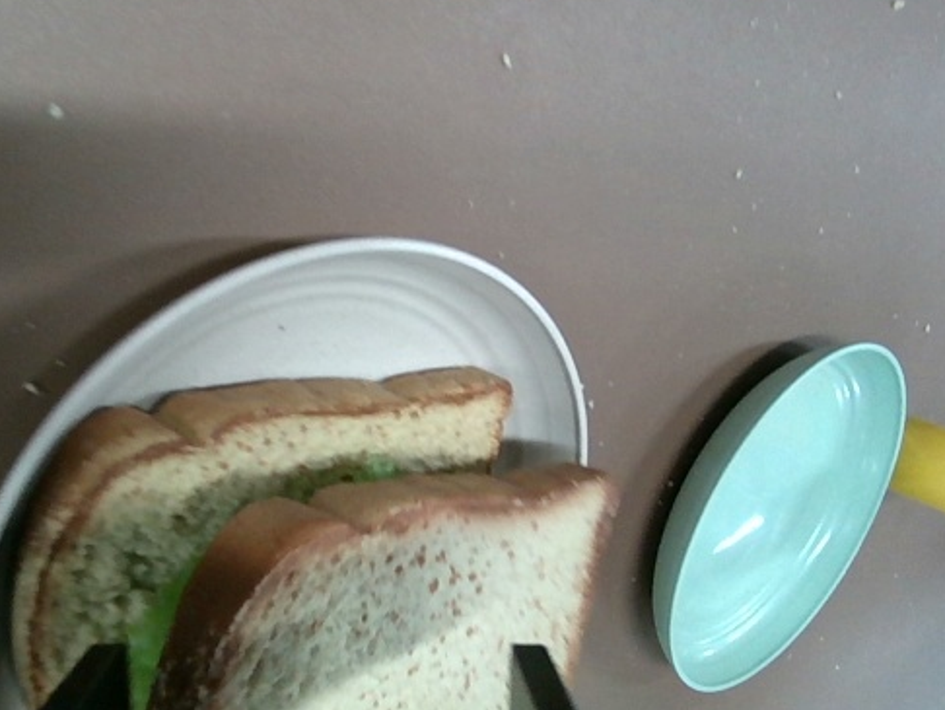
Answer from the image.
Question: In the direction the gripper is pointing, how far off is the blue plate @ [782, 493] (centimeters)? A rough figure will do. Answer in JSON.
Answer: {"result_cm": 25}

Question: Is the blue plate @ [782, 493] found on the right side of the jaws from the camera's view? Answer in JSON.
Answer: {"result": true}

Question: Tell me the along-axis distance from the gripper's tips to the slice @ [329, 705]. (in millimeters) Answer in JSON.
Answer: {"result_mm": 13}

